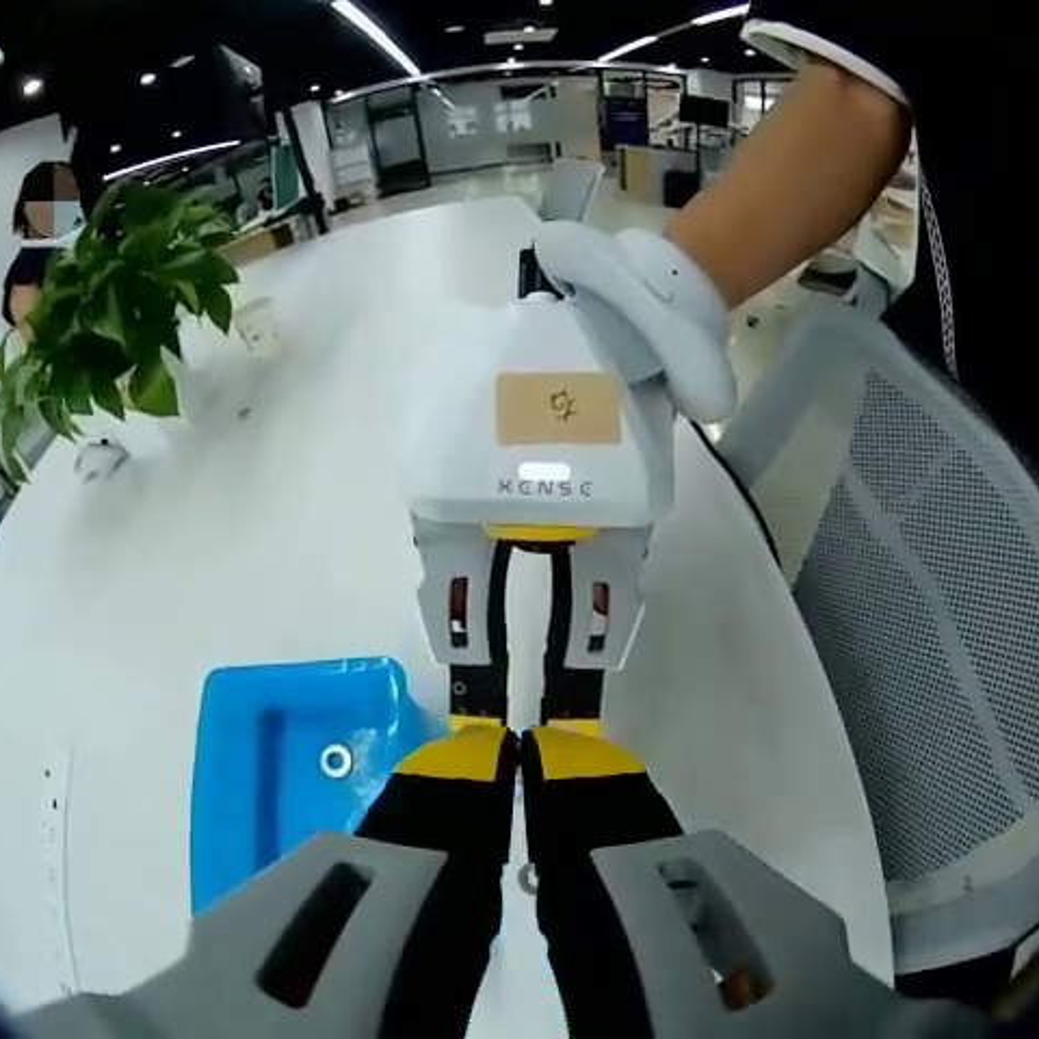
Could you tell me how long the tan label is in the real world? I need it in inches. 1.0 inches
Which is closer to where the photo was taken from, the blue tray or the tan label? the tan label
